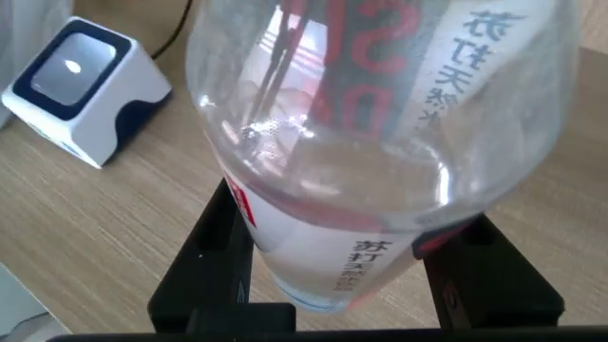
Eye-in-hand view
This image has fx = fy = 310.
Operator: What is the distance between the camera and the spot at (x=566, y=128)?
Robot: around 28.4 centimeters
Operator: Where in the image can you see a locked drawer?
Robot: can't see any locked drawer
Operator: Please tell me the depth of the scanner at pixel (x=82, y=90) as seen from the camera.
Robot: around 27.4 centimeters
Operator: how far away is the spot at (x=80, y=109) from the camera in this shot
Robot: around 26.4 centimeters
